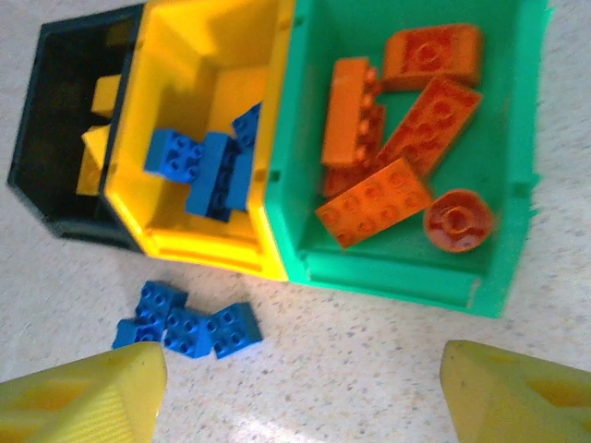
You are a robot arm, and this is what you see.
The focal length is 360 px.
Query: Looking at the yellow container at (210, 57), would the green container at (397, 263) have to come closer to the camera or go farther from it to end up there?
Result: farther
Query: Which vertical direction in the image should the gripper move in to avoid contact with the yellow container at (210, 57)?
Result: down
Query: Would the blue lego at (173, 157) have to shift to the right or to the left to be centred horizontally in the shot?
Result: right
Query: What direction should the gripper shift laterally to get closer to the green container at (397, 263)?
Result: right
